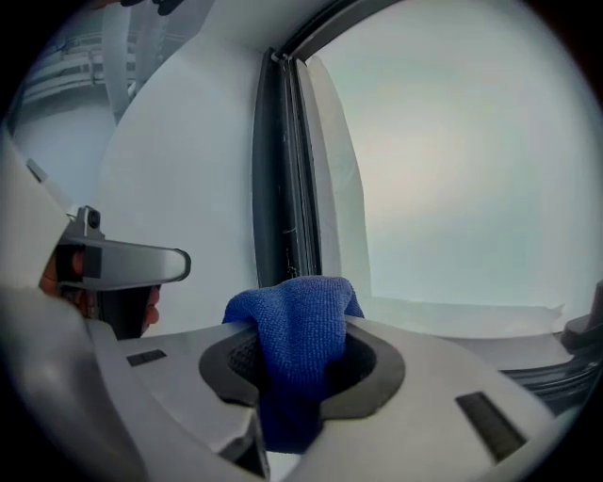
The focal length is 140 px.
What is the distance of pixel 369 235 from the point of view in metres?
0.20

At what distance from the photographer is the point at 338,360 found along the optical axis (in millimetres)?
67

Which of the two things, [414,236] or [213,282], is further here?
[213,282]

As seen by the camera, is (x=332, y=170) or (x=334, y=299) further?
(x=332, y=170)

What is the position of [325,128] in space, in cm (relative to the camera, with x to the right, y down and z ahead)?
(4.9, -23.5, 24.8)

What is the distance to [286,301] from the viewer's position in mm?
83

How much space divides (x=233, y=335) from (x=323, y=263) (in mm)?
166

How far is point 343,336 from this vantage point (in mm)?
69

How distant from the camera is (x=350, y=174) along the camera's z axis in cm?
21.7

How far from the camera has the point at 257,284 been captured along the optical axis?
0.748 feet

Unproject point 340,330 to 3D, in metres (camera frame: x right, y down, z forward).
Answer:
(0.021, 0.050, 0.070)

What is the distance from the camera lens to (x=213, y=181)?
195 millimetres

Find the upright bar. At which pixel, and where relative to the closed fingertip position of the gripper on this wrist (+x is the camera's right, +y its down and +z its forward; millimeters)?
(279, 179), offset (-30, -154, 112)

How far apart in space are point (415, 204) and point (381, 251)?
78 mm

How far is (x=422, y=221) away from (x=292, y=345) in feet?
0.62

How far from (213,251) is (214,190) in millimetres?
96

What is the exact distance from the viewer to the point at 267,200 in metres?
0.21

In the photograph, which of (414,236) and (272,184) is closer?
(414,236)
